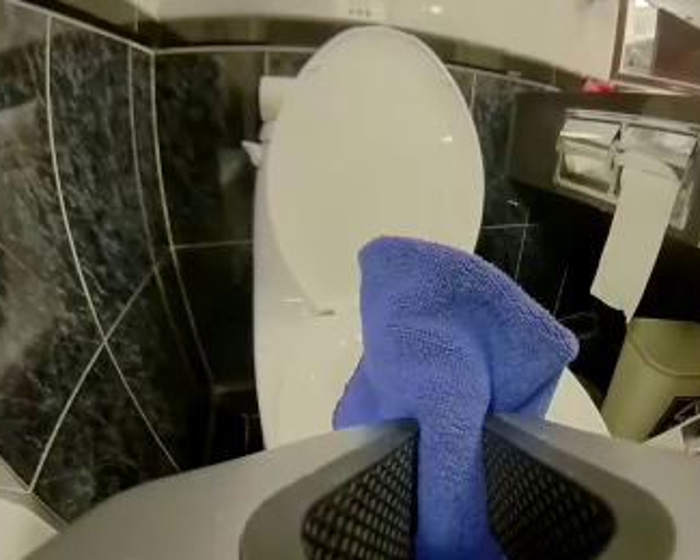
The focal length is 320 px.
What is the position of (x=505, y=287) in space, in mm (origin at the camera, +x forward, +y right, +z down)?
(96, 49, 3)

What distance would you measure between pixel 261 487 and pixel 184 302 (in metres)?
0.831

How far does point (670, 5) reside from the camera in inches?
17.94

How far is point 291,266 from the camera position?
0.508 m

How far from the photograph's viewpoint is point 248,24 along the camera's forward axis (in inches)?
21.85

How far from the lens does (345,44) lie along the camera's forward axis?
0.440 m

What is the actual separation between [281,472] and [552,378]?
85 mm

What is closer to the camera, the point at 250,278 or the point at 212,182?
the point at 212,182

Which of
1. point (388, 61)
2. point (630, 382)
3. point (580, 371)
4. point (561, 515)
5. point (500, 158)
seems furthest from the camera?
point (580, 371)

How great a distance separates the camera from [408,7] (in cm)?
56.3

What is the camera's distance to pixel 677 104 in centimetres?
28.8

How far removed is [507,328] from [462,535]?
0.071 m

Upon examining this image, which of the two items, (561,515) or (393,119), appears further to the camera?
(393,119)

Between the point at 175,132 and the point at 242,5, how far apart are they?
0.932 ft

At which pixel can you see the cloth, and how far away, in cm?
(453, 375), 9.4 cm

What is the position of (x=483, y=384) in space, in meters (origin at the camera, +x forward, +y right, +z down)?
(0.092, 0.039, 0.033)

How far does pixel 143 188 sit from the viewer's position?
59.4 cm

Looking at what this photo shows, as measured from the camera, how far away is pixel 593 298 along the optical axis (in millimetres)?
1045
